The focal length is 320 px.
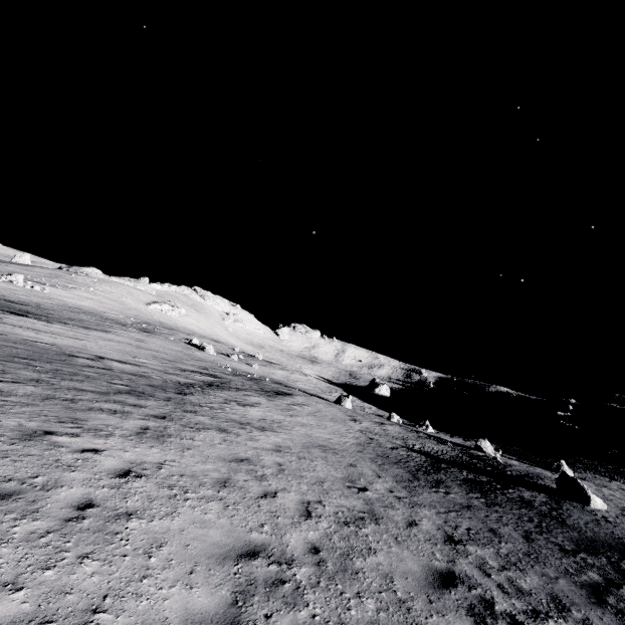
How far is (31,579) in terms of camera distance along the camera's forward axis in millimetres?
3715

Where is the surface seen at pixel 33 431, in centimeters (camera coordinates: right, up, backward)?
(-606, -261, -698)

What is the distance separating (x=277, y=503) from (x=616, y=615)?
7.50 meters

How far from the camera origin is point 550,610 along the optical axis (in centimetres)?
644

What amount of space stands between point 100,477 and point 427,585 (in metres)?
6.52

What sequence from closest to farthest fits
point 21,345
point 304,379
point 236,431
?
point 236,431 < point 21,345 < point 304,379

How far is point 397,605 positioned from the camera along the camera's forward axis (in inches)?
208

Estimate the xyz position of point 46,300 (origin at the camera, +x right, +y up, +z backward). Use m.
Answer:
(-33.26, 1.34, -40.10)

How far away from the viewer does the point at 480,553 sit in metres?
8.19

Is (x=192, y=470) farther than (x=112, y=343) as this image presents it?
No

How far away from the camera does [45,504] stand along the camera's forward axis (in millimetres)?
4959

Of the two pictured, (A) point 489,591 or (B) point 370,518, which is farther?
(B) point 370,518

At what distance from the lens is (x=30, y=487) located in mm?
5207

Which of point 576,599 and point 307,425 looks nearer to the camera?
point 576,599

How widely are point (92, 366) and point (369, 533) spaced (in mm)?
13533

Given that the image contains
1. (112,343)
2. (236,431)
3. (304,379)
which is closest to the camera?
(236,431)

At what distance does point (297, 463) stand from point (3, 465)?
24.9 ft

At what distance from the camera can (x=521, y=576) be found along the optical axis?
753 cm

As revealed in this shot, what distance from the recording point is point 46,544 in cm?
426

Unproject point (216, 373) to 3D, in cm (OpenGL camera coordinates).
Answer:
(-757, -486, -2535)

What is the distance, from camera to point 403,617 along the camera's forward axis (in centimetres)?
503

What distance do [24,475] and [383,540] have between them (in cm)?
722

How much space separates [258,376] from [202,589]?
31.7 meters
